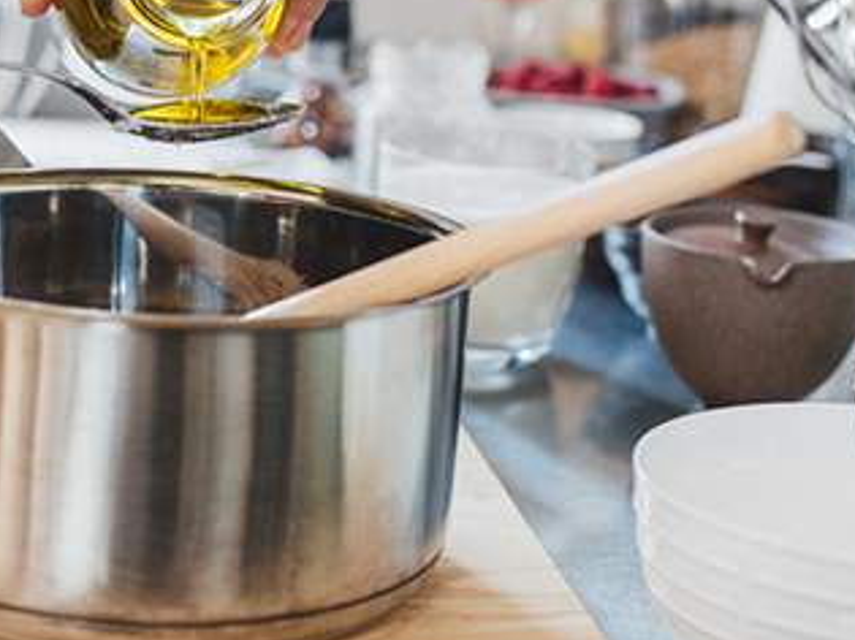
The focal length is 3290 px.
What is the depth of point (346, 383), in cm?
94.6
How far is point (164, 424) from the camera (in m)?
0.929
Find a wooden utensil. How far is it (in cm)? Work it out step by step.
Location: (552, 221)
Edges: (248, 318), (802, 134)
Size in the image = sqrt((802 - 248)**2 + (318 - 134)**2) = 584 px
True size ~ 17.4 cm
Distance = focal length * true size / size in the image = 3290 * 17.4 / 584 = 98.0 cm
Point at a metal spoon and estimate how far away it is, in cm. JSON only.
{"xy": [71, 85], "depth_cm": 103.8}
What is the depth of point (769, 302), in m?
1.248
